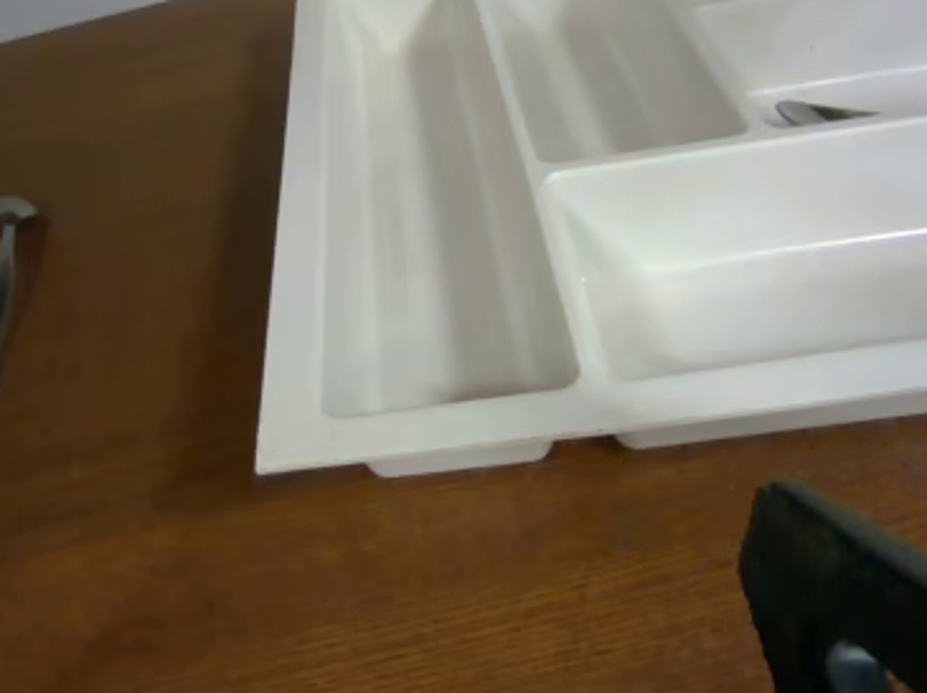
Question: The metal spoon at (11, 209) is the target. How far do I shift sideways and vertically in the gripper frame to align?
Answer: Left by 17.5 cm and down by 9.5 cm

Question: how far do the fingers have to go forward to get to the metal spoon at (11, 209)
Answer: 30.4 cm

